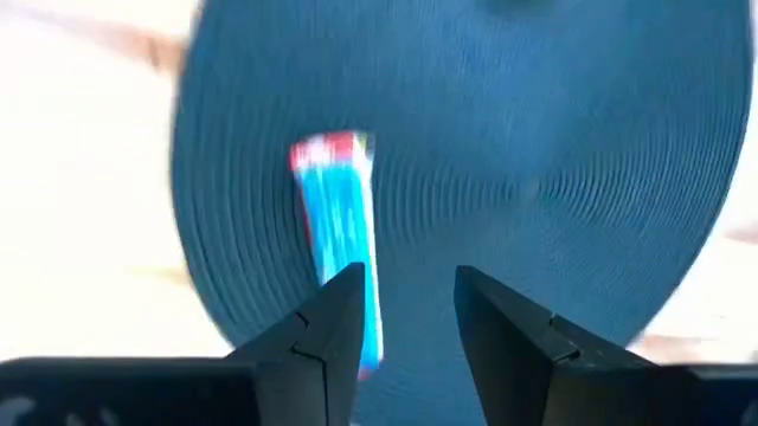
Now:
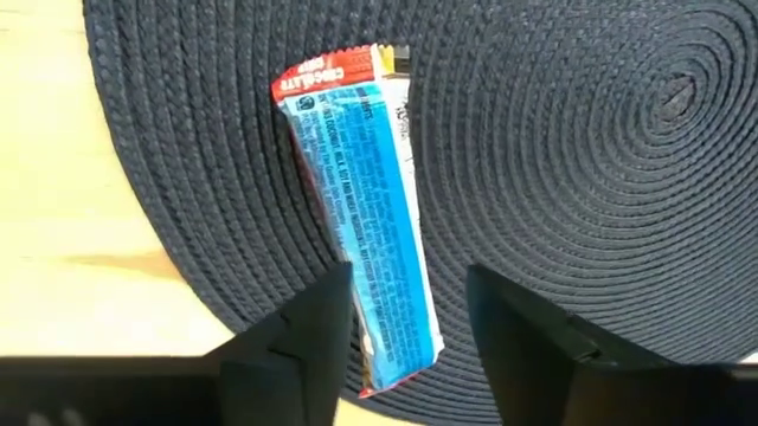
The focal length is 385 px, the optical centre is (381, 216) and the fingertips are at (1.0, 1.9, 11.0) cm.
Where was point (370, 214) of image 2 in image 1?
[344, 242]
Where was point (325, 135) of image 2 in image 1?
[320, 184]
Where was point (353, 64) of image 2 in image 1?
[341, 147]
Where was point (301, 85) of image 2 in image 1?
[309, 154]
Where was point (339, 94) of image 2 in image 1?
[332, 162]
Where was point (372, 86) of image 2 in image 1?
[352, 159]
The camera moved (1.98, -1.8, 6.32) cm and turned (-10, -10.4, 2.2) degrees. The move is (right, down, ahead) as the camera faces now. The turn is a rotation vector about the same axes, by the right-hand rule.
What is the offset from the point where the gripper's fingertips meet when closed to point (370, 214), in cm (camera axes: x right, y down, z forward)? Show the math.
Match in image 1: (344, 242)
Lens distortion: small
Corrected for the turn = (344, 242) rotated by (10, 10.4, -2.2) degrees = (414, 174)
Parallax in x = 414 - 370 = 44 px
Pixels from centre = 414 - 381 = 33 px
Depth = (focal length * move right - pixels from centre * move ahead) / parallax = (385 * 1.98 - 33 * 6.32) / 44 = (762.3 - 208.56) / 44 = 553.74 / 44 = 12.6 cm
Right of the camera = (x - centre x) * depth / focal length = (370 - 381) * 12.6 / 385 = -0.4 cm
Down from the camera = (y - centre y) * depth / focal length = (214 - 216) * 12.6 / 385 = -0.1 cm
Offset = (right, down, depth) - fingertips = (-0.4, -0.1, 12.6) - (1.0, 1.9, 11.0) = (-1.4, -2.0, 1.6) cm
Between the fingers? no
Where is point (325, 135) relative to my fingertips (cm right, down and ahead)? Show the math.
Match in image 1: (320, 184)
Lens distortion: small
Corrected for the turn = (320, 184) rotated by (10, 10.4, -2.2) degrees = (387, 116)
Parallax in x = 387 - 325 = 62 px
Pixels from centre = 387 - 381 = 6 px
Depth = (focal length * move right - pixels from centre * move ahead) / parallax = (385 * 1.98 - 6 * 6.32) / 62 = (762.3 - 37.92) / 62 = 724.38 / 62 = 11.7 cm
Right of the camera = (x - centre x) * depth / focal length = (325 - 381) * 11.7 / 385 = -1.7 cm
Down from the camera = (y - centre y) * depth / focal length = (135 - 216) * 11.7 / 385 = -2.5 cm
Offset = (right, down, depth) - fingertips = (-1.7, -2.5, 11.7) - (1.0, 1.9, 11.0) = (-2.7, -4.4, 0.7) cm
Between the fingers? no
